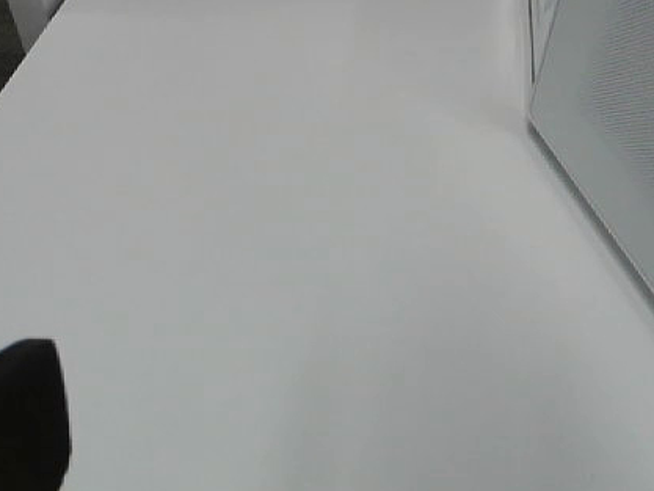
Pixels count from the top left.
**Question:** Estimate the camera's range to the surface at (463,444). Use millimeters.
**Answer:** about 321mm

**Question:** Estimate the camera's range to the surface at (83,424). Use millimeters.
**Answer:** about 326mm

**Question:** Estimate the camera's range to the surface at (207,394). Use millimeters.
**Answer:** about 334mm

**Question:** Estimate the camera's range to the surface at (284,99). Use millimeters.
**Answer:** about 453mm

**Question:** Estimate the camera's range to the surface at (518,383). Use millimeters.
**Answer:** about 338mm

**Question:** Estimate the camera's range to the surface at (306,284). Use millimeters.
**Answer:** about 370mm

